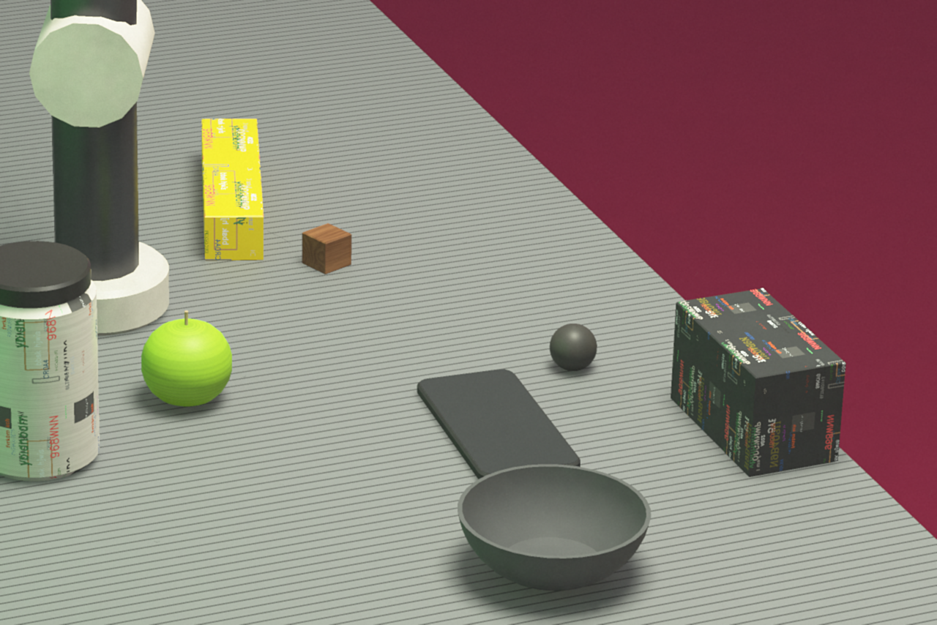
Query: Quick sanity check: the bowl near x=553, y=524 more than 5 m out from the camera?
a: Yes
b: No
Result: b
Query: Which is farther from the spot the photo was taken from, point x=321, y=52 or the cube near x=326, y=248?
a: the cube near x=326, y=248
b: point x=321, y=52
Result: b
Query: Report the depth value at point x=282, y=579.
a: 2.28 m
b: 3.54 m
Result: a
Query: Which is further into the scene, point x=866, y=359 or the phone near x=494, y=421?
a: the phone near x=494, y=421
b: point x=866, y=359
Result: b
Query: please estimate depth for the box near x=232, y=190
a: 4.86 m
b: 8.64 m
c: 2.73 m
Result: c
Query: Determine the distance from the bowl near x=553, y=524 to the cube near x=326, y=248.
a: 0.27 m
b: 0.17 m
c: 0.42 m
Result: c
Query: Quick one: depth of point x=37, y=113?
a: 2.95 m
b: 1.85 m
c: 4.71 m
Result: a
